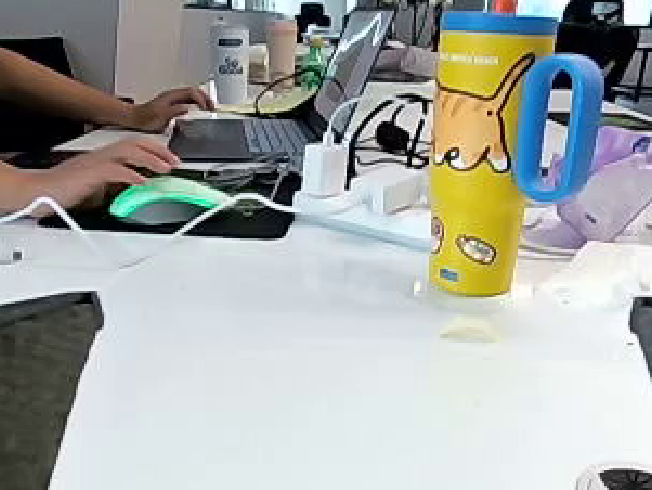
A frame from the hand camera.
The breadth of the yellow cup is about 0.11 meters.
